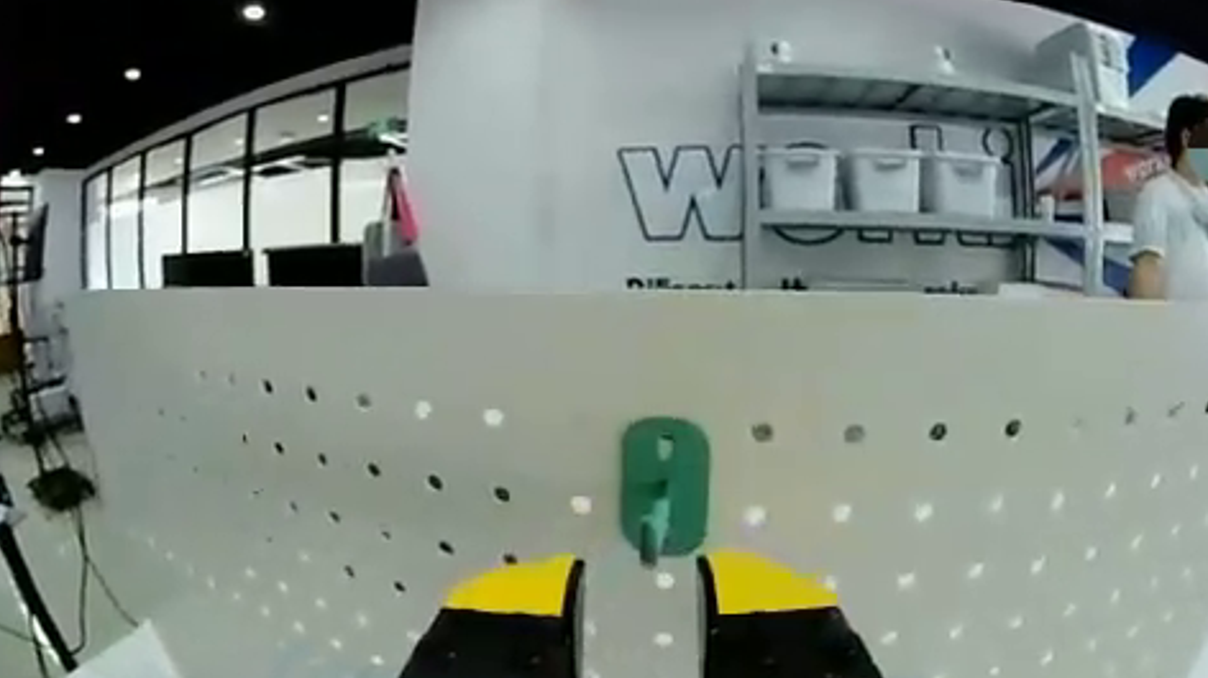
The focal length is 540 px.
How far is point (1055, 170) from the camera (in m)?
2.145
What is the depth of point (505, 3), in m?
2.358
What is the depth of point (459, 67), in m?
2.403
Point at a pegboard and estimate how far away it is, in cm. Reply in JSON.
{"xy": [1042, 466], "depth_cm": 12.9}
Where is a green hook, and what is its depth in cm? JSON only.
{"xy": [664, 487], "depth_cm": 14.8}
